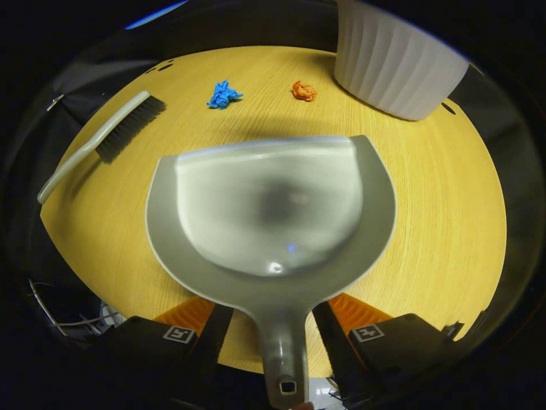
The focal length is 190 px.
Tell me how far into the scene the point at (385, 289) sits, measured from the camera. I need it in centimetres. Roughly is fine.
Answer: 13 cm
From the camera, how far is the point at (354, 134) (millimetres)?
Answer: 187 mm
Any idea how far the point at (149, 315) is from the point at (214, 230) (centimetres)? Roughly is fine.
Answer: 15 cm
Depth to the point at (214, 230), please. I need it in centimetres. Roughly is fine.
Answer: 16 cm
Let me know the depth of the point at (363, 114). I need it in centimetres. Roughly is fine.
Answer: 20 cm
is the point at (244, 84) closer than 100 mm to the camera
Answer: no
